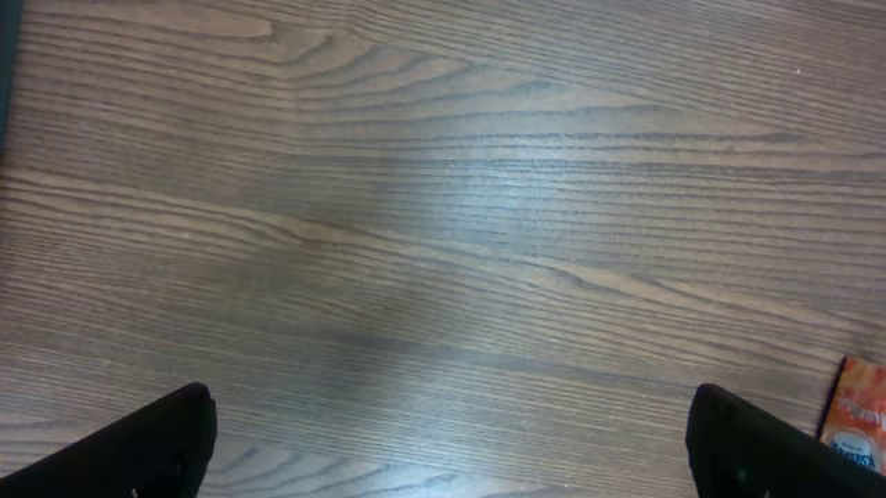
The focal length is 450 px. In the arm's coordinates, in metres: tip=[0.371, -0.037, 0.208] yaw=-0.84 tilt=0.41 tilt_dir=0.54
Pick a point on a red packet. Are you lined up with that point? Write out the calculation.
Red packet: pixel (853, 430)
Spot straight below the gripper: (417, 281)
Error right in the image ≈ 0.307 m
Error up in the image ≈ -0.103 m
Image right, in the arm's axes = (cos(yaw), sin(yaw)) = (cos(-0.84), sin(-0.84)) = (0.667, -0.745)
Image up, in the arm's axes = (-sin(yaw), cos(yaw)) = (0.745, 0.667)
Move = error right × image right + error up × image up = 0.307 × (0.667, -0.745) + (-0.103) × (0.745, 0.667) = (0.128, -0.297) m
Goal = tip + move = (0.371, -0.037) + (0.128, -0.297) = (0.499, -0.334) m
Distance to move = √(0.128² + (-0.297)²) = 0.323 m
Lined up (within 0.02 m)? 0.323 ≥ 0.02, so no
